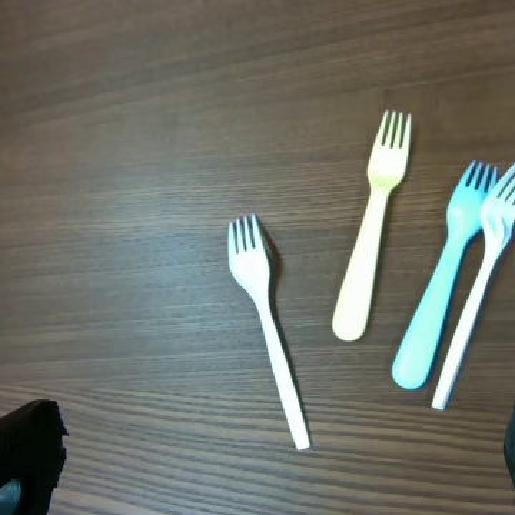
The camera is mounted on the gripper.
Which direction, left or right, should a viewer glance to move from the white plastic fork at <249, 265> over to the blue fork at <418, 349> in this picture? right
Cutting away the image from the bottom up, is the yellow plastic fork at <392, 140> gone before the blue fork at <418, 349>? no
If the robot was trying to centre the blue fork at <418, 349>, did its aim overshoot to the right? no
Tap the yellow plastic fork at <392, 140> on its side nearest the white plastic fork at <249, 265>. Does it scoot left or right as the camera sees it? right
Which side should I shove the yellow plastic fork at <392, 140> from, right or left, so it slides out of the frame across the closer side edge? left
